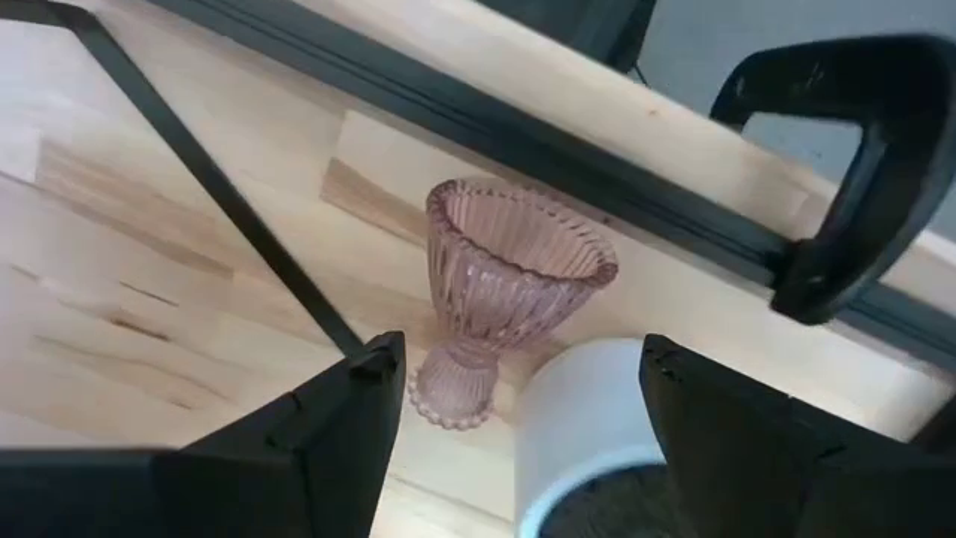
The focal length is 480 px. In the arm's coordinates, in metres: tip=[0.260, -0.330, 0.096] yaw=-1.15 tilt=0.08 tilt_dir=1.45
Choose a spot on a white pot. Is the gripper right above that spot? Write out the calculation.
White pot: at (586, 438)
Where the gripper would land: (523, 285)
Gap right in the image ≈ 0.026 m
Gap up in the image ≈ -0.062 m
Image right, in the arm's axes = (cos(yaw), sin(yaw)) = (cos(-1.15), sin(-1.15)) = (0.408, -0.913)
Image up, in the arm's axes = (-sin(yaw), cos(yaw)) = (0.913, 0.408)
Move = gap right × image right + gap up × image up = 0.026 × (0.408, -0.913) + (-0.062) × (0.913, 0.408) = (-0.046, -0.049) m
New position = tip + move = (0.260, -0.330) + (-0.046, -0.049) = (0.214, -0.379) m
Length of the move = √((-0.046)² + (-0.049)²) = 0.067 m
Lined up (within 0.02 m)? 0.067 ≥ 0.02, so no
